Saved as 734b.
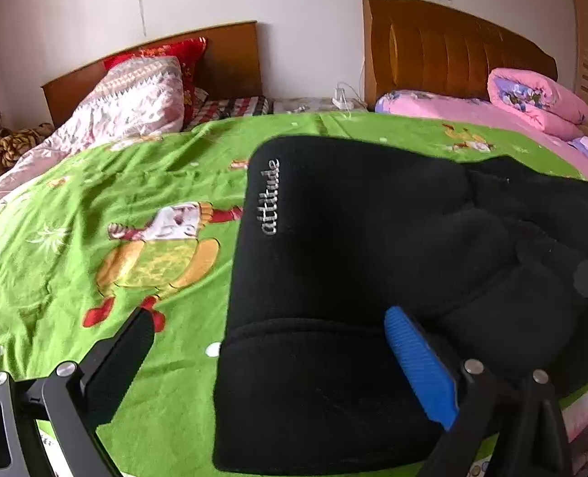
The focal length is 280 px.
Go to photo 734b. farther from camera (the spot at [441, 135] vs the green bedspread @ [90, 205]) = spot at [441, 135]
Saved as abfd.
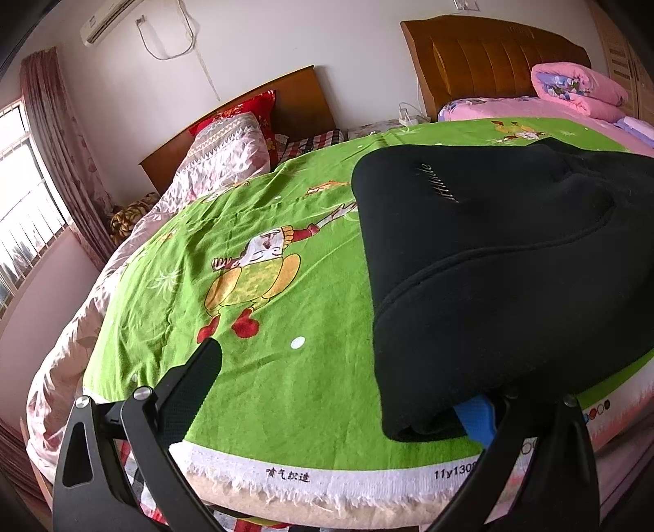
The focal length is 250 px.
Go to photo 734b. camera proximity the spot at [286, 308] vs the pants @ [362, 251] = spot at [286, 308]
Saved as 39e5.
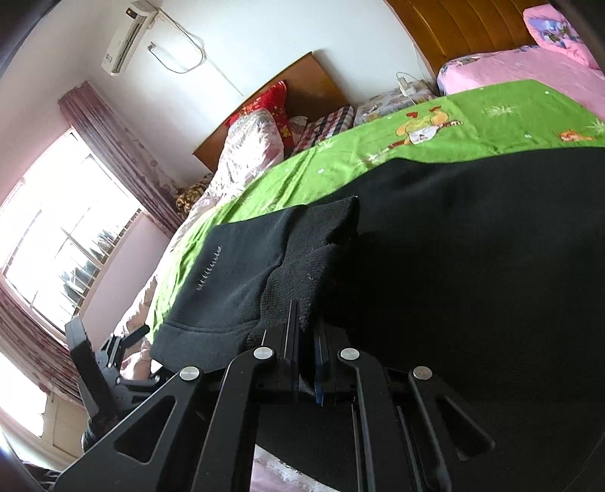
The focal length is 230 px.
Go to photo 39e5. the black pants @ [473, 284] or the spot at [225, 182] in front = black pants @ [473, 284]
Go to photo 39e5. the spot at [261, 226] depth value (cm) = 24.9
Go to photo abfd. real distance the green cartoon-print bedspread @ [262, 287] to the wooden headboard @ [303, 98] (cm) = 152.3
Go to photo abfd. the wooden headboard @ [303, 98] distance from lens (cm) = 129.9
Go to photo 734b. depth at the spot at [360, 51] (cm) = 134.4
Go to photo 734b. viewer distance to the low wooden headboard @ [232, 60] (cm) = 130.1
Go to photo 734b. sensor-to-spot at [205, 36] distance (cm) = 118.7
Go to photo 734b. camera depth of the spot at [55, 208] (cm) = 24.3
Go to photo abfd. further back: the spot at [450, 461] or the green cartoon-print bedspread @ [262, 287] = green cartoon-print bedspread @ [262, 287]
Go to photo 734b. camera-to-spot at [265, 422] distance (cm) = 7.2
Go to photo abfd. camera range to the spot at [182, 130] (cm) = 140.0
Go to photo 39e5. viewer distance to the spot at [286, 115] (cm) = 134.9
